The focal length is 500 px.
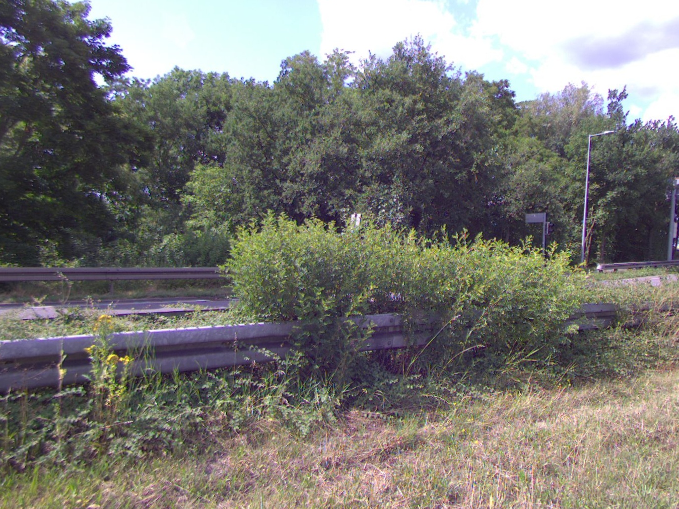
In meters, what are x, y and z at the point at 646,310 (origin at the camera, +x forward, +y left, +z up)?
(6.32, -3.96, -0.69)

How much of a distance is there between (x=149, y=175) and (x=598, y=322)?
124 feet

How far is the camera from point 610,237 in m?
45.7

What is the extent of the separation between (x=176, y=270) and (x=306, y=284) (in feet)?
37.1

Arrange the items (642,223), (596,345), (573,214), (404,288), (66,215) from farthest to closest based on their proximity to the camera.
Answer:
(642,223) > (573,214) > (66,215) > (596,345) > (404,288)

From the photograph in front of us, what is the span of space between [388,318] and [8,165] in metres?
13.9

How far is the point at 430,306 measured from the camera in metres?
4.56

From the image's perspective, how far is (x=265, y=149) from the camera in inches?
1166

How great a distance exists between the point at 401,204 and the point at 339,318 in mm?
17653

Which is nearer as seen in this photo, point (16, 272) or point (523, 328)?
point (523, 328)

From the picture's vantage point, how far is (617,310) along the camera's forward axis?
5.94 m

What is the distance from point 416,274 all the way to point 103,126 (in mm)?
12536

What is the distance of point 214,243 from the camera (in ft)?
56.6

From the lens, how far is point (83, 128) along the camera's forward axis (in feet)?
45.0

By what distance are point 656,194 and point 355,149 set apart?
30.7m

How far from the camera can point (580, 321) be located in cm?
583

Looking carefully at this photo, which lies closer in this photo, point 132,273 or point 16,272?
point 16,272

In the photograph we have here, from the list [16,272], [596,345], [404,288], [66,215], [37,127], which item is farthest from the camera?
[66,215]

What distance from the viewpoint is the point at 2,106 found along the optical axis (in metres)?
12.6

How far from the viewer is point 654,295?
21.1 feet

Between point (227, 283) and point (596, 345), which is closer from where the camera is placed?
point (227, 283)

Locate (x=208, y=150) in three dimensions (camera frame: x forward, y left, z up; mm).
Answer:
(38754, 10144, 7769)

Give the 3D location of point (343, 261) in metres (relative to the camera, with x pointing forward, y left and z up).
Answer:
(4.16, -0.03, -0.06)
